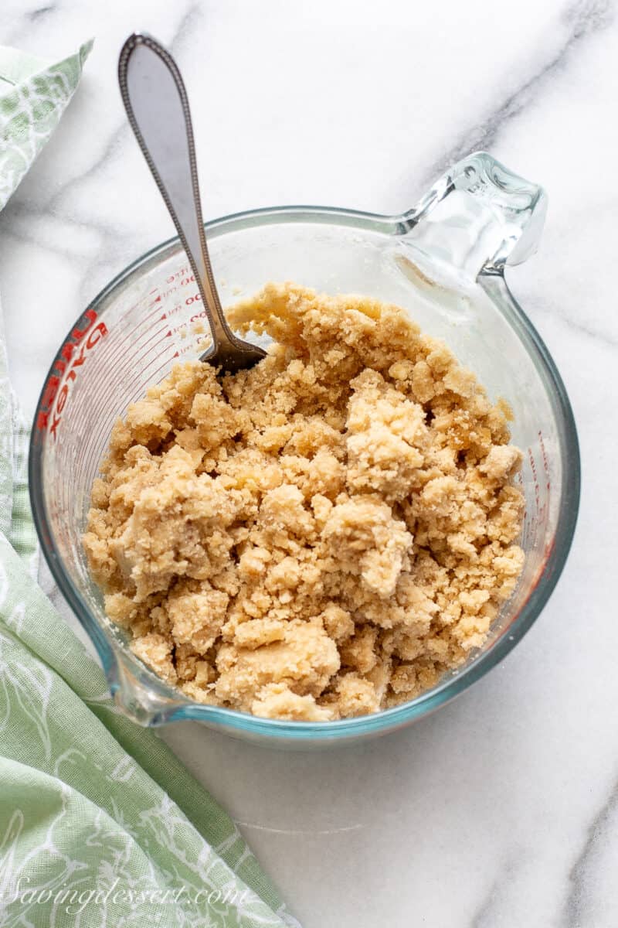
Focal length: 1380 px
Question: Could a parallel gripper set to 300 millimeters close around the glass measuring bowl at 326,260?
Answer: Yes.

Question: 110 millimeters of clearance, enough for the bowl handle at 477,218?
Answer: Yes.

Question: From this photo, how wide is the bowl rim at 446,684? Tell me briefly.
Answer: Around 210 millimeters across.

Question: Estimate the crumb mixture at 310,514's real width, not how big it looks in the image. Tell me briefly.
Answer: Something like 169 millimeters.

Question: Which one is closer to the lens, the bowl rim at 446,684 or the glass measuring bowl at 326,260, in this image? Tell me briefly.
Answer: The bowl rim is nearer the lens.

